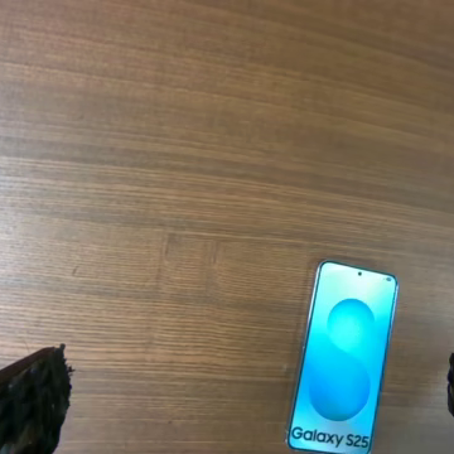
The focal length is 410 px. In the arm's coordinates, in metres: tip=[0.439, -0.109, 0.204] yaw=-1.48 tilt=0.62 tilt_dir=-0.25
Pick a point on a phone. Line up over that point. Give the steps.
Phone: pixel (351, 314)
Spot straight below the gripper: (197, 306)
Offset right in the image ~ 0.121 m
Offset up in the image ~ -0.007 m
Image right, in the arm's axes = (cos(yaw), sin(yaw)) = (cos(-1.48), sin(-1.48)) = (0.091, -0.996)
Image up, in the arm's axes = (-sin(yaw), cos(yaw)) = (0.996, 0.091)
Move = offset right * image right + offset up * image up = 0.121 * (0.091, -0.996) + (-0.007) * (0.996, 0.091) = (0.004, -0.121) m
Goal = tip + move = (0.439, -0.109) + (0.004, -0.121) = (0.443, -0.230) m
Distance to move = sqrt(0.004**2 + (-0.121)**2) = 0.121 m
Lined up before moving (within 0.02 m)? 0.121 >= 0.02, so no
